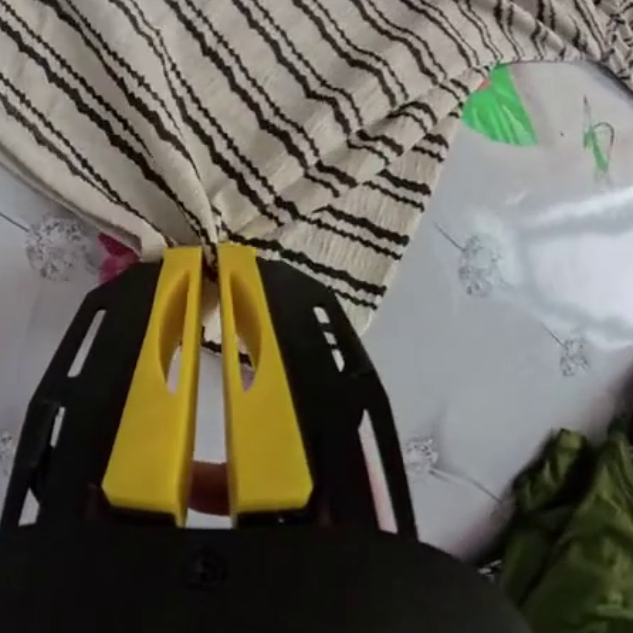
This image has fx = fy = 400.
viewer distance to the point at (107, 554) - 2 inches
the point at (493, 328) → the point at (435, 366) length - 2 inches
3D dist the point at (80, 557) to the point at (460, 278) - 11 inches
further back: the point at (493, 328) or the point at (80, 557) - The point at (493, 328)
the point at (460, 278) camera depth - 11 inches
